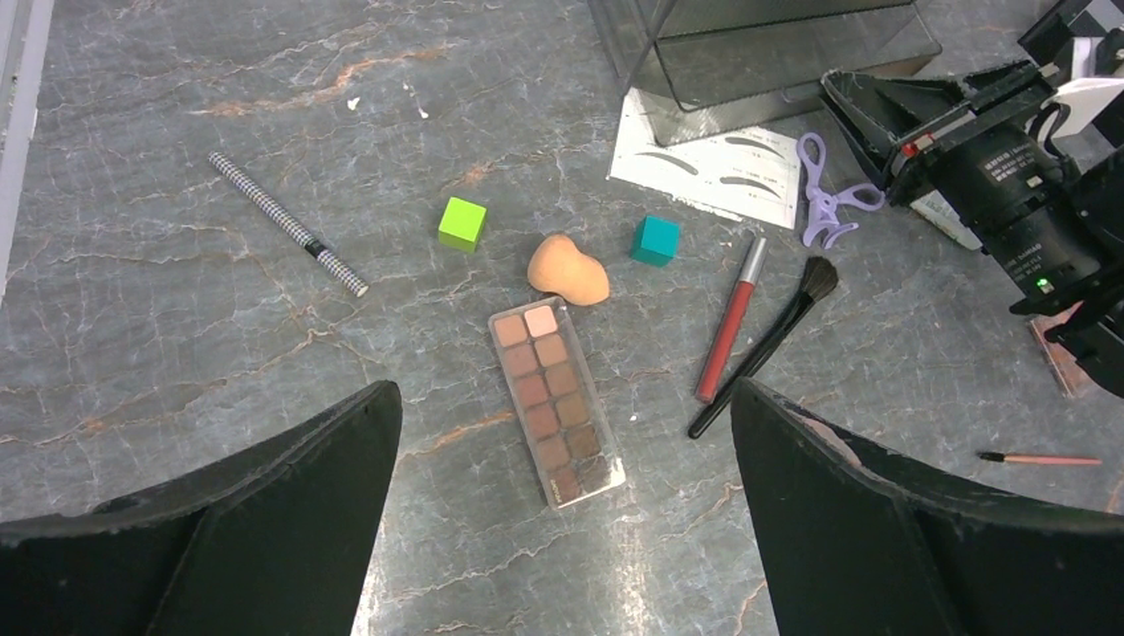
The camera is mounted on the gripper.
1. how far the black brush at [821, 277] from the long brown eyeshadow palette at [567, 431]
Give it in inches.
8.9
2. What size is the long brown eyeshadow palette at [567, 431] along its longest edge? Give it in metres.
0.129
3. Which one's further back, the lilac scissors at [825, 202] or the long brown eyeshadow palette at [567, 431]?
lilac scissors
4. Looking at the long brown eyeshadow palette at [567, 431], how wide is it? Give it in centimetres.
5.2
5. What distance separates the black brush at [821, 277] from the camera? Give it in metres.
0.430
